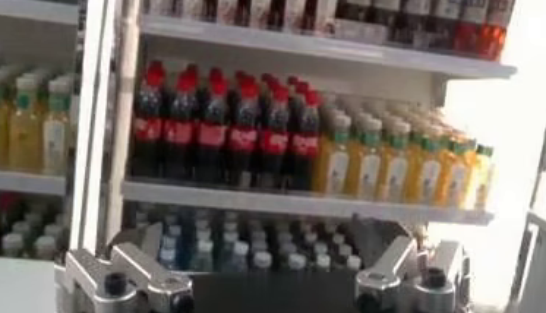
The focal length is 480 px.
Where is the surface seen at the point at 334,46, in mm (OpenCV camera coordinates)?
(133, -243, 1047)

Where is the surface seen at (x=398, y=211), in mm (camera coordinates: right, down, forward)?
(288, 124, 1134)

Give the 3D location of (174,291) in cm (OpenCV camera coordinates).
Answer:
(-3.2, 4.4, 15.8)

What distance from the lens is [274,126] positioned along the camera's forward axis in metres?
1.07

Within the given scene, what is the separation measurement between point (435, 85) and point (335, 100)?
0.37 m

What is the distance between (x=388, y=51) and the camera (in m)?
1.07

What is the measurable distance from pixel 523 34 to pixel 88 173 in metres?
1.54

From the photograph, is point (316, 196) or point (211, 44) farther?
point (211, 44)

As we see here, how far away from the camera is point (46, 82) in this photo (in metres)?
1.02

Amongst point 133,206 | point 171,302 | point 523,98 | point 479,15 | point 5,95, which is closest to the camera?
point 171,302

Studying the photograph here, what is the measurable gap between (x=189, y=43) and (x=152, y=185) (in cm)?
47.6

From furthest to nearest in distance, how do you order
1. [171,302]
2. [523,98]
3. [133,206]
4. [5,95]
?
[523,98] → [133,206] → [5,95] → [171,302]

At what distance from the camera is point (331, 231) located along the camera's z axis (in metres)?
1.33

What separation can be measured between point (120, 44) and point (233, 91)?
0.987 ft

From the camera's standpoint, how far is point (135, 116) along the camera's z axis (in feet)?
3.31

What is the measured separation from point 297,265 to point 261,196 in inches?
7.48

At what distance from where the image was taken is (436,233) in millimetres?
1561

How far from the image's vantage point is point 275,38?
3.378 feet

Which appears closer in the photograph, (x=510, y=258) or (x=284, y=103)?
(x=284, y=103)

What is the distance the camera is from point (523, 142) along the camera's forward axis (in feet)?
5.88

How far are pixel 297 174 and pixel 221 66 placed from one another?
16.67 inches

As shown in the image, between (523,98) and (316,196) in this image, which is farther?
(523,98)

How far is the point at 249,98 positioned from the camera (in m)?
1.06
